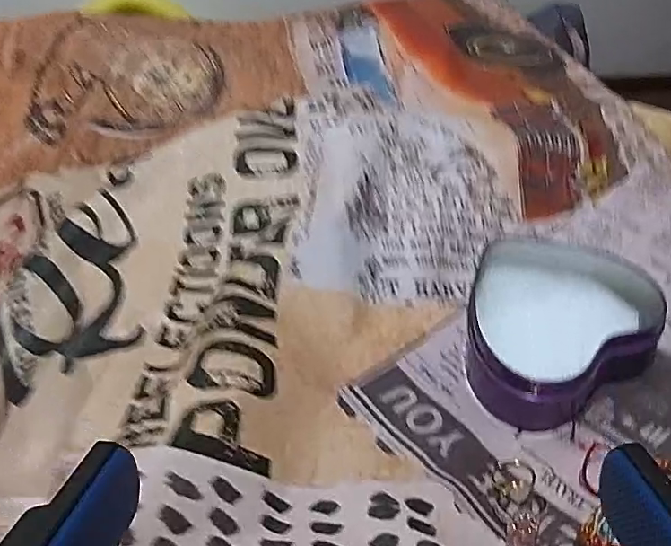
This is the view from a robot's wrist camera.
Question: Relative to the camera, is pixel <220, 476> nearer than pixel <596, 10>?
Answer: Yes.

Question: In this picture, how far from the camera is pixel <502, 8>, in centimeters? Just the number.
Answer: 71.2

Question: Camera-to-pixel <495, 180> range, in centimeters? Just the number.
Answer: 35.2

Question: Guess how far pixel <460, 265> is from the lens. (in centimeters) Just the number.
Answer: 31.2

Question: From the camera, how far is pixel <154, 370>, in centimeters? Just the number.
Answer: 23.4

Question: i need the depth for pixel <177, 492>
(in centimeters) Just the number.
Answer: 17.0

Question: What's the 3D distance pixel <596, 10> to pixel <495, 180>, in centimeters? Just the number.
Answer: 160.5

